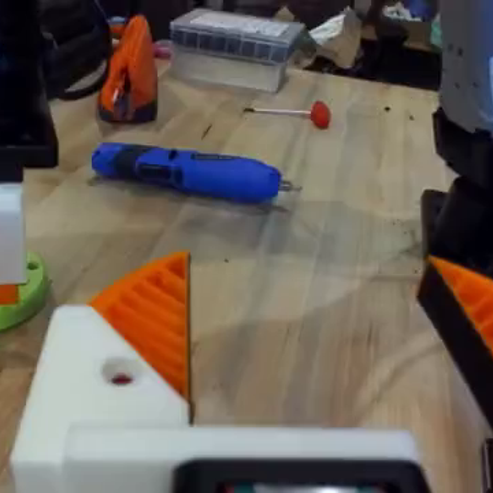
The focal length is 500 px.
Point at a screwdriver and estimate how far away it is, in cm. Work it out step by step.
Pixel: (184, 173)
Opposite edges: (188, 193), (194, 151)
Apparent span = sqrt((194 - 188)**2 + (193 - 151)**2) = 42 px
Real span ~ 4.4 cm
Distance from the camera = focal length * real span / apparent span = 500 * 4.4 / 42 = 52.4 cm
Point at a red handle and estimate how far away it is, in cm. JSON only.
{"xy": [321, 115], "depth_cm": 71.0}
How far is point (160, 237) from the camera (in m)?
0.478
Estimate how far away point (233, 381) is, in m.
0.348
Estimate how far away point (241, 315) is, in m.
0.401
